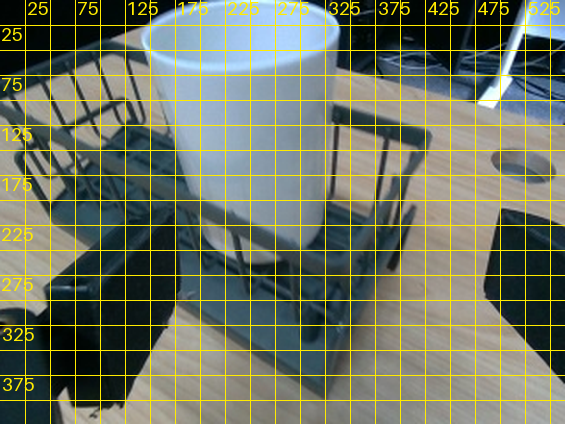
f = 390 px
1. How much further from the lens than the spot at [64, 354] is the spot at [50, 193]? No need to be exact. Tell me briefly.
It's 250 millimeters deeper.
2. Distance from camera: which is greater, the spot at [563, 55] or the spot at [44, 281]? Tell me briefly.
The spot at [563, 55] is deeper.
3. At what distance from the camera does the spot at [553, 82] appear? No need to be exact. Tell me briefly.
About 1624 millimeters from the camera.
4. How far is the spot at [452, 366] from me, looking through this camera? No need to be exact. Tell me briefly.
Around 198 millimeters.
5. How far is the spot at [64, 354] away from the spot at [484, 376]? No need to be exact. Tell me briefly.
I get 200 millimeters.
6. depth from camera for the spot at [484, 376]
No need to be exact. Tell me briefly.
Around 192 millimeters.
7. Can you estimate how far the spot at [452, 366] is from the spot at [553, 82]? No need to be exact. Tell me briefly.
About 1910 millimeters, straight-line.
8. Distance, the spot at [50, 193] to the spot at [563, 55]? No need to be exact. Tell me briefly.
Somewhere around 2040 millimeters.
